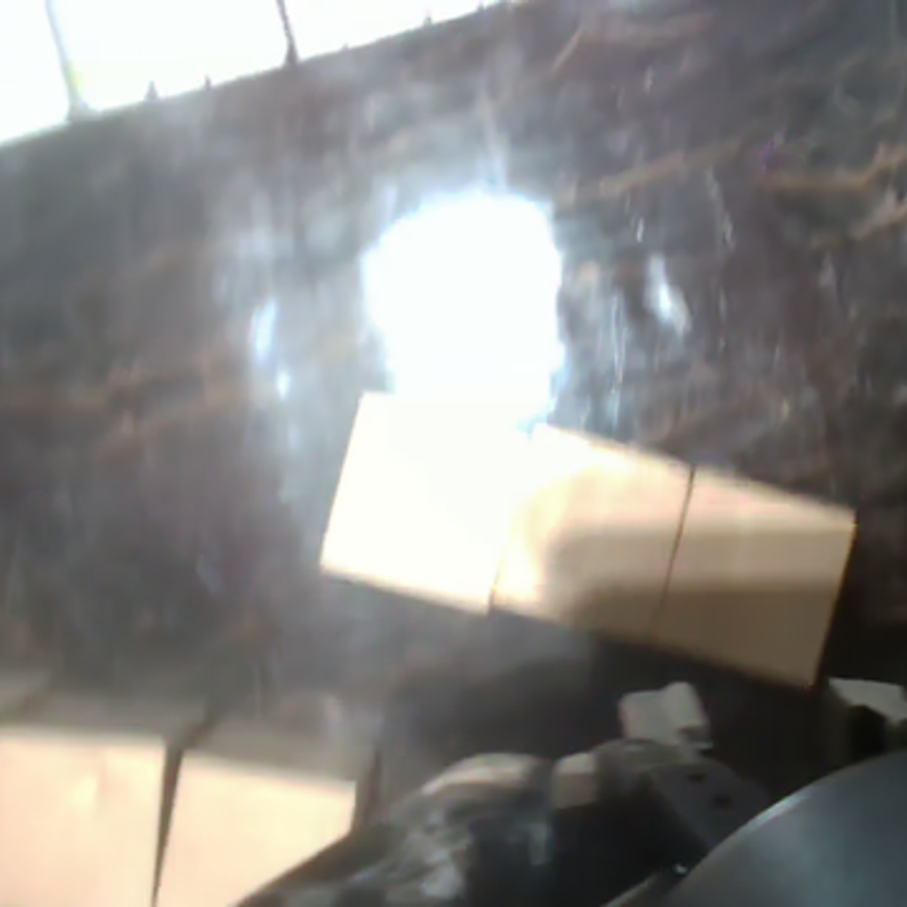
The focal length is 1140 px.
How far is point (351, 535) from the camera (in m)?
0.33
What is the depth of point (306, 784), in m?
0.33
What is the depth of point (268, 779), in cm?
32.5
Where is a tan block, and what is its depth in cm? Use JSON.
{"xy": [583, 575], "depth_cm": 32.9}
